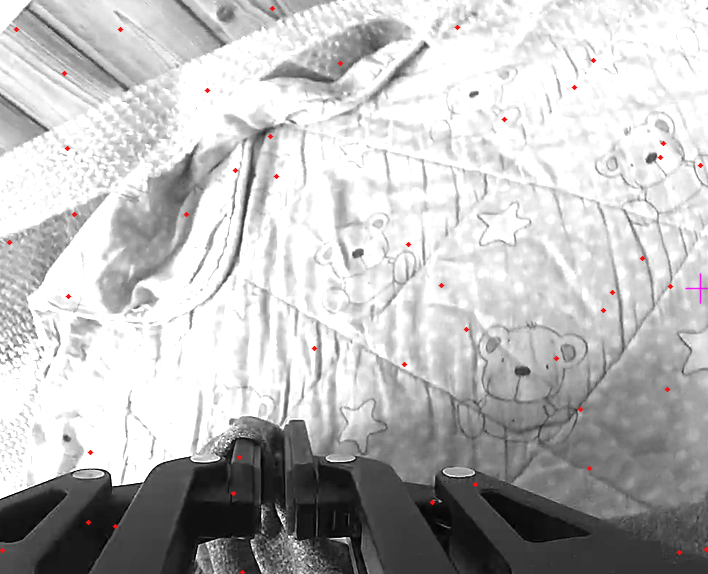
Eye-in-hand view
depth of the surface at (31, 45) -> By my estimate, the surface at (31, 45) is 32.0 centimeters from the camera.
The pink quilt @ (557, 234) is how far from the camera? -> The scene depth at the pink quilt @ (557, 234) is 26.9 centimeters.
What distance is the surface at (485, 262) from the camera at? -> Measured from the camera, the surface at (485, 262) is 28.4 centimeters away.
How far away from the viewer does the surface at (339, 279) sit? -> From where the picture was taken, the surface at (339, 279) is about 32.9 centimeters away.
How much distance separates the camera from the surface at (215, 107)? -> From where the picture was taken, the surface at (215, 107) is about 35.5 centimeters away.
